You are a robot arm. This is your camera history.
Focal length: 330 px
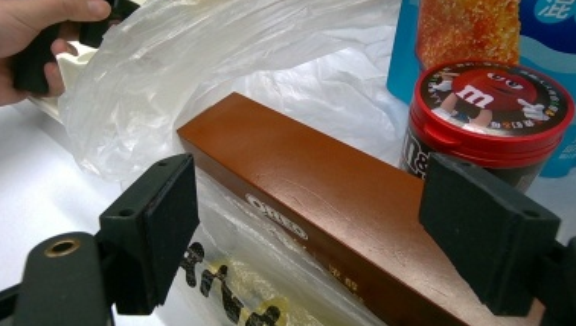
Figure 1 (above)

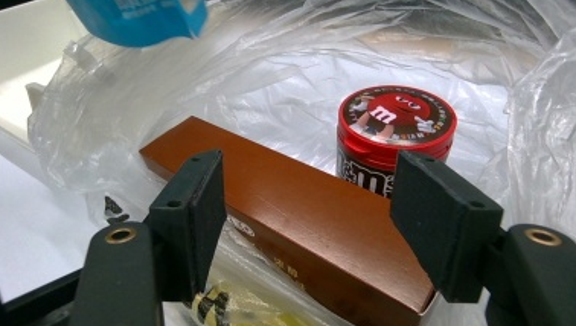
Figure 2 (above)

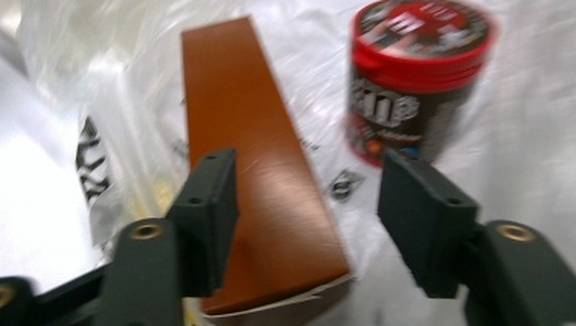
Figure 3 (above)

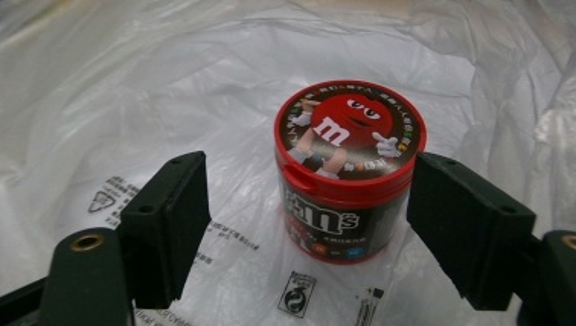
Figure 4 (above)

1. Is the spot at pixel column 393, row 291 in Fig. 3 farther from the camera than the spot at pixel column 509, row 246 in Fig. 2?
Yes
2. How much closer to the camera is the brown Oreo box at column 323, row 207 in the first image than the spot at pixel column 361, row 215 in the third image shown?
3.3 cm
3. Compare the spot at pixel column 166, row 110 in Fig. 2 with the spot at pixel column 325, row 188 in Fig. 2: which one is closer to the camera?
The spot at pixel column 325, row 188 in Fig. 2
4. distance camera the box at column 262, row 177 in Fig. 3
13.2 cm
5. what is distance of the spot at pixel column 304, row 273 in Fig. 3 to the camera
10.8 cm
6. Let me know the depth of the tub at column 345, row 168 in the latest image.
12.9 cm
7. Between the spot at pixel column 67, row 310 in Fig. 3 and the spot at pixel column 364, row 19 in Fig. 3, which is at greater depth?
The spot at pixel column 364, row 19 in Fig. 3
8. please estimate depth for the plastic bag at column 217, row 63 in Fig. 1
22.2 cm
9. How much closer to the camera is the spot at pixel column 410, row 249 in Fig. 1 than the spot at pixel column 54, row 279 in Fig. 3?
4.5 cm
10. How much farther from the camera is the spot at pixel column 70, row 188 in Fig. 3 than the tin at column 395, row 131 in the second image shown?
3.2 cm
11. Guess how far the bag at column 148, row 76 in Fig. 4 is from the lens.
20.9 cm
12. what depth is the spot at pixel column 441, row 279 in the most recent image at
17.4 cm
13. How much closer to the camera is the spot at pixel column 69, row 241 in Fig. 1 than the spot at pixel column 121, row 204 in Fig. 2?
13.2 cm
